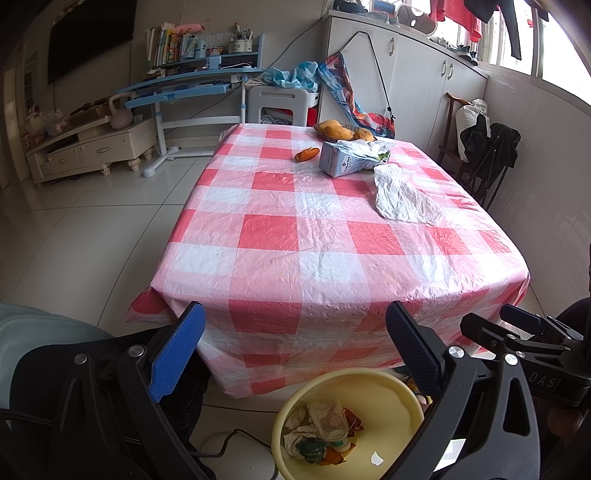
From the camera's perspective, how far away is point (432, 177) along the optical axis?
393 mm

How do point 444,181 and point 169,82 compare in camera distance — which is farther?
point 169,82

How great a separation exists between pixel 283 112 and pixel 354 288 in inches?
48.31

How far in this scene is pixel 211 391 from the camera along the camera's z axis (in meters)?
0.428

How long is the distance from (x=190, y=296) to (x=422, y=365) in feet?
0.527

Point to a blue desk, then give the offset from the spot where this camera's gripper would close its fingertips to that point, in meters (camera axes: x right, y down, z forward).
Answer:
[185,89], offset (-0.500, -0.728, 0.658)

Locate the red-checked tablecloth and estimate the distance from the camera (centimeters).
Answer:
(296,229), 23.1 centimeters

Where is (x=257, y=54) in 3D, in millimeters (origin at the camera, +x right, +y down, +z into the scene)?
(-217, -1096, 1004)

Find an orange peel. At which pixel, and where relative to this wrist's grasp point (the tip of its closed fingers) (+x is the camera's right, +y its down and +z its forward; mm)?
[307,153], offset (22, -180, 234)

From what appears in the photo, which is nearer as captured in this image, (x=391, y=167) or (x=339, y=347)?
(x=339, y=347)

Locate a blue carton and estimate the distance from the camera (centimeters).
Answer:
(340, 163), 30.7 centimeters

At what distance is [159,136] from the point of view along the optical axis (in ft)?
3.959

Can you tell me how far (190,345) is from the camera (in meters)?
0.091

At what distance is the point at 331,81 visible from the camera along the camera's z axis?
1.002m

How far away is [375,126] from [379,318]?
1281 mm

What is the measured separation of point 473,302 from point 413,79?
1.411m

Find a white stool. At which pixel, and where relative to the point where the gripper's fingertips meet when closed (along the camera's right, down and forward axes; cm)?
[281,103], offset (-6.9, -78.0, 95.8)

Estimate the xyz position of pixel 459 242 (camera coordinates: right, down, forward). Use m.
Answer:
(0.218, 0.003, 0.242)

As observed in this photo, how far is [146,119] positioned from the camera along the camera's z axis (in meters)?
1.115

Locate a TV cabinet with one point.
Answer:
[89, 148]

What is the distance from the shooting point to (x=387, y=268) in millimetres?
200

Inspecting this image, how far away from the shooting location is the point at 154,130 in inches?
48.03

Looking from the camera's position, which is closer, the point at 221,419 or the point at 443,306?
the point at 443,306
